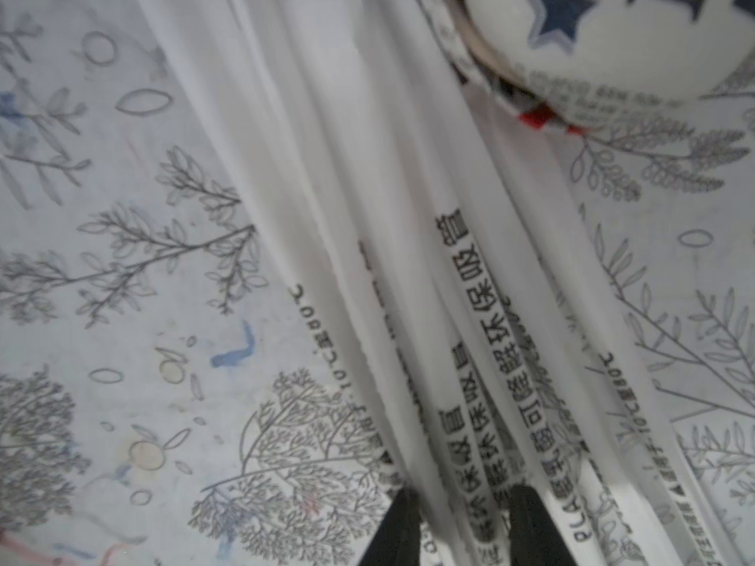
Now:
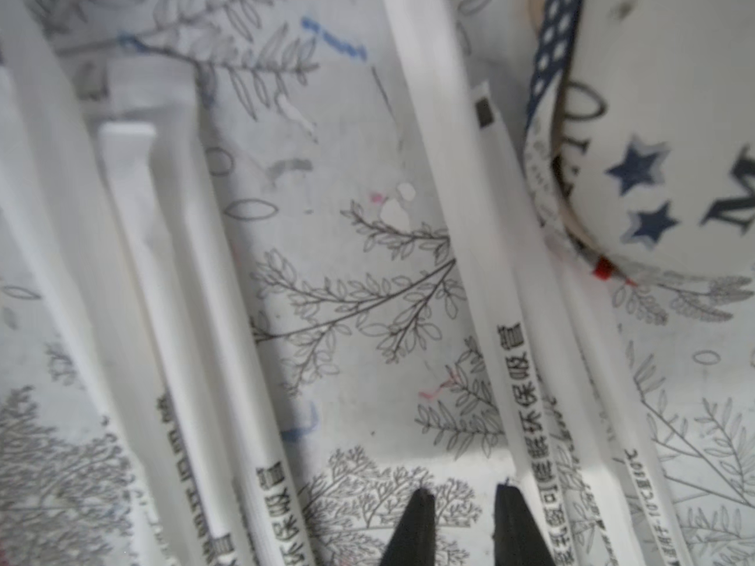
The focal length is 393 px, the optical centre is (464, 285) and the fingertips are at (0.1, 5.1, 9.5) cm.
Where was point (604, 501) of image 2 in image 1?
[583, 419]
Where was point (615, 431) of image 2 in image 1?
[587, 333]
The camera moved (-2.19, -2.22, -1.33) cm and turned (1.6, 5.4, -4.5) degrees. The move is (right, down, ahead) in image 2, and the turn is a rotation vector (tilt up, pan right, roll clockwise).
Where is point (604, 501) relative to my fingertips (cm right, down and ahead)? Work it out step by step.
Match in image 1: (583, 419)
Lens distortion: small
With the camera's turn undone = (583, 419) rotated by (-1.6, -5.4, 4.5) degrees = (534, 436)
Parallax in x = 534 − 604 = -70 px
Pixels from centre = 534 − 464 = 70 px
Depth = (focal length × move right − pixels from centre × move ahead) ÷ parallax = (393 × (-2.19) − 70 × (-1.33)) ÷ (-70) = (-860.67 − (-93.1)) ÷ (-70) = -767.57 ÷ (-70) = 11.0 cm
Right of the camera ≈ 3.9 cm
Down from the camera ≈ 5.7 cm
From the fingertips = (right, down, depth) − fingertips = (3.9, 5.7, 11.0) − (0.1, 5.1, 9.5) = (3.8, 0.6, 1.5) cm
Would closing now pinch that exact spot? maybe
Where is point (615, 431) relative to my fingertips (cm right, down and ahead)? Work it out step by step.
Match in image 1: (587, 333)
Lens distortion: small, but non-square pixels can throw off triangulation
Depth ≈ 10.7 cm
Right of the camera ≈ 4.1 cm
Down from the camera ≈ 3.7 cm
From the fingertips = (right, down, depth) − fingertips = (4.1, 3.7, 10.7) − (0.1, 5.1, 9.5) = (4.0, -1.4, 1.2) cm
Would closing now pinch that exact spot? no
